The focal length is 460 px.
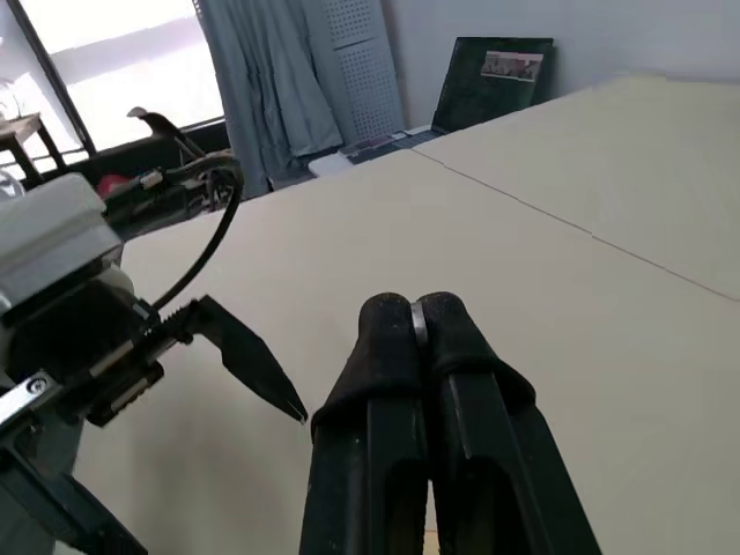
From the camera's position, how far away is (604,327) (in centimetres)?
28.0

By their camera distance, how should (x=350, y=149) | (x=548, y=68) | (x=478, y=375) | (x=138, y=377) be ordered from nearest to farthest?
(x=478, y=375) → (x=138, y=377) → (x=548, y=68) → (x=350, y=149)

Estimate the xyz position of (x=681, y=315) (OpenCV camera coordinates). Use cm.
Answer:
(19.3, 2.3, 27.6)

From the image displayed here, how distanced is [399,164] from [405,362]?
570 millimetres

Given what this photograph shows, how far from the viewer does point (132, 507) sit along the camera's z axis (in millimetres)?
238

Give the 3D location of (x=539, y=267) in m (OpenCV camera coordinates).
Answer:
(0.133, -0.008, 0.347)

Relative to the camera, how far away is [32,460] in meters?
0.147

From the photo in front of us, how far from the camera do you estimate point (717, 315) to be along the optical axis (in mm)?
271

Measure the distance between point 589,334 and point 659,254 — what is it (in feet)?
0.350

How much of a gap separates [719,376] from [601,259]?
0.124 metres

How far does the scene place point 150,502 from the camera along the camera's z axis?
23.8cm

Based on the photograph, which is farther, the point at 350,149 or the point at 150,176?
the point at 350,149

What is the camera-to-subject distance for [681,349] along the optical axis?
0.254 m

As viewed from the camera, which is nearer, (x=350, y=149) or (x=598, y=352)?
(x=598, y=352)

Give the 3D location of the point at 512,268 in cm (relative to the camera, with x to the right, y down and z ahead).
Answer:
(11.4, -0.7, 35.3)

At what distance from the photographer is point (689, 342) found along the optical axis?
25.7 cm

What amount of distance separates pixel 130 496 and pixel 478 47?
1.087 m

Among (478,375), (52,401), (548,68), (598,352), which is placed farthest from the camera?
(548,68)

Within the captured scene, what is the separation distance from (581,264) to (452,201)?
0.552 ft

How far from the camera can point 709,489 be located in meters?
0.190

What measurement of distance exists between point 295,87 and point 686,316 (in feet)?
4.076

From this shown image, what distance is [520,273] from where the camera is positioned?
346 millimetres

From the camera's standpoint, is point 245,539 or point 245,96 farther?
point 245,96
